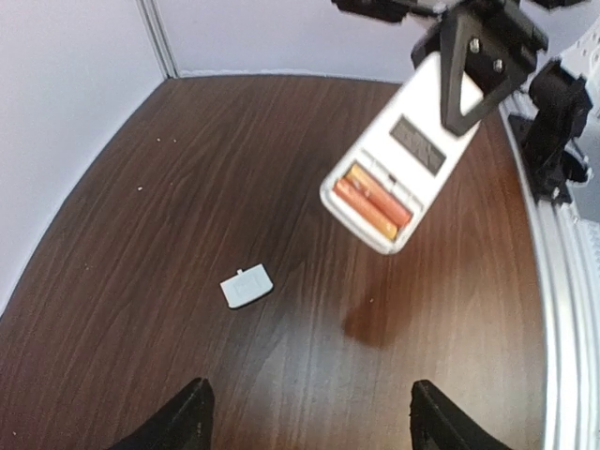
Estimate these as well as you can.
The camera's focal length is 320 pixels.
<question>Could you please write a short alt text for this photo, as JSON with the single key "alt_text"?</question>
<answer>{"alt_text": "A dark robotic gripper holds a white device with an open compartment above a brown surface, where a small white piece lies."}</answer>
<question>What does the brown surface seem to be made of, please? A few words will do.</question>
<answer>Wood, or a wood-look laminate</answer>
<question>distance from the surface at (443, 175) to the remote located at (403, 155)? [inches] Just the number.</question>
<answer>1.1</answer>
<question>What depth would a depth sensor at the camera report for the remote located at (403, 155)? [inches] Just the number.</question>
<answer>6.4</answer>
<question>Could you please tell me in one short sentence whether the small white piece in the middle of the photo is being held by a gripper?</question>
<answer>No, it is lying on the brown surface.</answer>
<question>Could you check which is nearer to the camera, the surface at (302, 268) or the surface at (102, 67)?</question>
<answer>surface at (302, 268)</answer>
